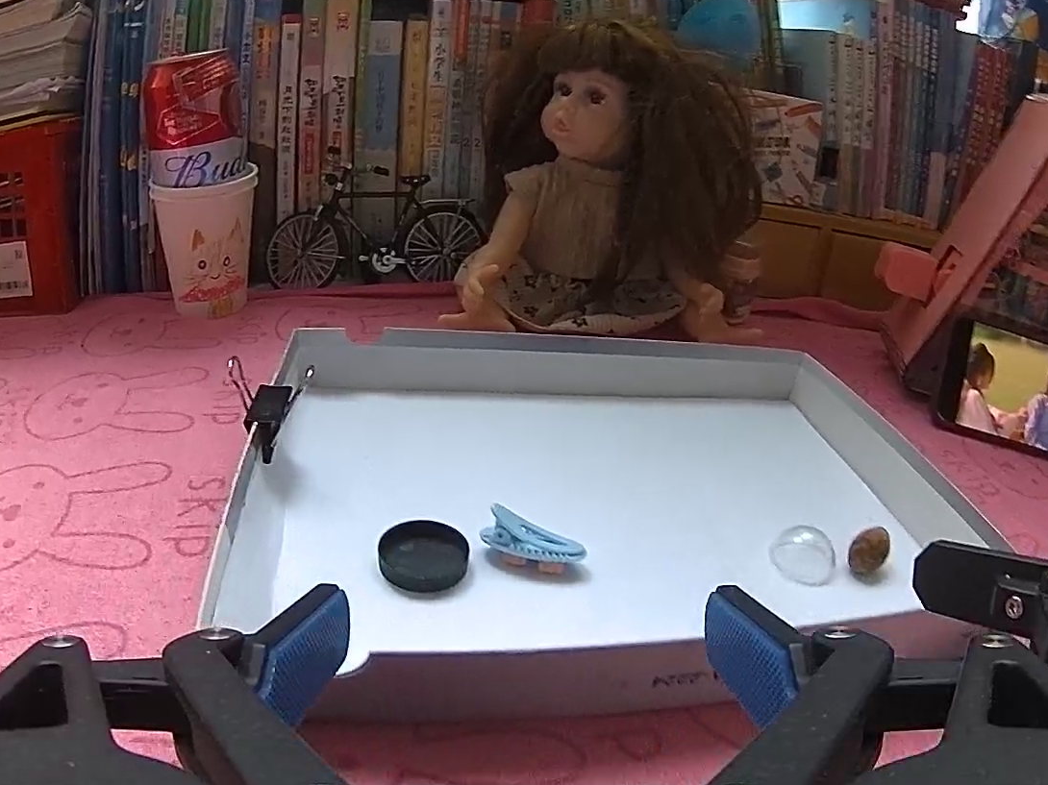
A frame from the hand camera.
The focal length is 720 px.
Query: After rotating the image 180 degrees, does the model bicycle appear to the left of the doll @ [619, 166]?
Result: no
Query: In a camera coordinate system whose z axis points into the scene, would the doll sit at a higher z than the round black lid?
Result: yes
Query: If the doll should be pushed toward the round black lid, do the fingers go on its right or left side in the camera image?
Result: right
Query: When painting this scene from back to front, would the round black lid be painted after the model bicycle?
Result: yes
